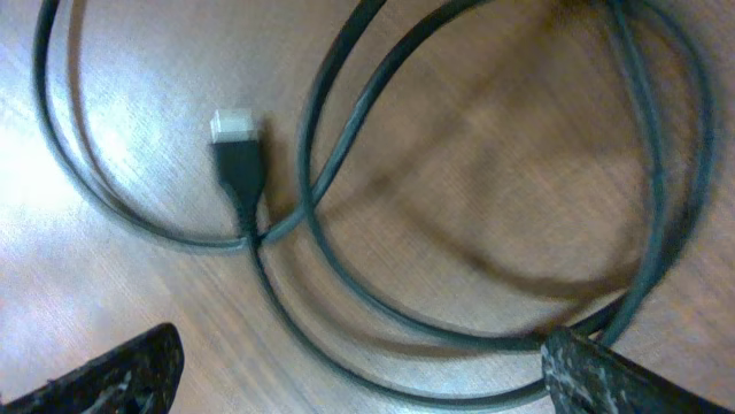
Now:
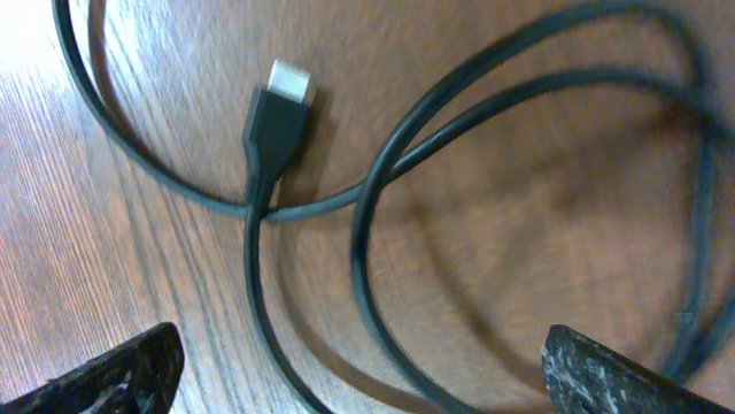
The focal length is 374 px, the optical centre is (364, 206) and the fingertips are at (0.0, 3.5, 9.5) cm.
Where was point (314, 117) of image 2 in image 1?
[265, 143]
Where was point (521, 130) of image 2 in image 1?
[437, 74]
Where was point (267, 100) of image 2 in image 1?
[218, 149]
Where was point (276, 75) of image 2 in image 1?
[216, 127]
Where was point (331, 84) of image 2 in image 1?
[270, 109]
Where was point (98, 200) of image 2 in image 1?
[140, 283]
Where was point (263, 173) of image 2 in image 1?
[244, 204]
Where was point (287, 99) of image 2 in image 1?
[235, 140]
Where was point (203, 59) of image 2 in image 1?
[167, 139]
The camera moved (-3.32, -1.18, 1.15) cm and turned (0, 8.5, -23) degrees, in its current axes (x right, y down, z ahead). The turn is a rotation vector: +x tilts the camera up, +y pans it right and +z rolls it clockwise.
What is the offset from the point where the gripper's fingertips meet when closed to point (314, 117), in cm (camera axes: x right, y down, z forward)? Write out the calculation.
In image 1: (265, 143)
Lens distortion: small
Without the rotation = (265, 143) rotated by (0, -8.5, 23) degrees = (239, 94)
Shift in x = 239 - 314 = -75 px
Pixels from centre = 239 - 364 = -125 px
Depth = (focal length * move right - pixels from centre * move ahead) / shift = (374 * (-3.32) - (-125) * 1.15) / (-75) = (-1241.68 - (-143.75)) / (-75) = -1097.93 / (-75) = 14.6 cm
Right of the camera = (x - centre x) * depth / focal length = (314 - 364) * 14.6 / 374 = -2.0 cm
Down from the camera = (y - centre y) * depth / focal length = (117 - 206) * 14.6 / 374 = -3.5 cm
Offset = (right, down, depth) - fingertips = (-2.0, -3.5, 14.6) - (0.0, 3.5, 9.5) = (-2.0, -7.0, 5.1) cm
Would closing now pinch that exact spot? no
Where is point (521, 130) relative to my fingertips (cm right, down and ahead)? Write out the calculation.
In image 1: (437, 74)
Lens distortion: small
Without the rotation = (437, 74) rotated by (0, -8.5, 23) degrees = (426, 105)
Shift in x = 426 - 521 = -95 px
Pixels from centre = 426 - 364 = 62 px
Depth = (focal length * move right - pixels from centre * move ahead) / shift = (374 * (-3.32) - 62 * 1.15) / (-95) = (-1241.68 - 71.3) / (-95) = -1312.98 / (-95) = 13.8 cm
Right of the camera = (x - centre x) * depth / focal length = (521 - 364) * 13.8 / 374 = 5.8 cm
Down from the camera = (y - centre y) * depth / focal length = (130 - 206) * 13.8 / 374 = -2.8 cm
Offset = (right, down, depth) - fingertips = (5.8, -2.8, 13.8) - (0.0, 3.5, 9.5) = (5.8, -6.3, 4.3) cm
Would closing now pinch that exact spot? no
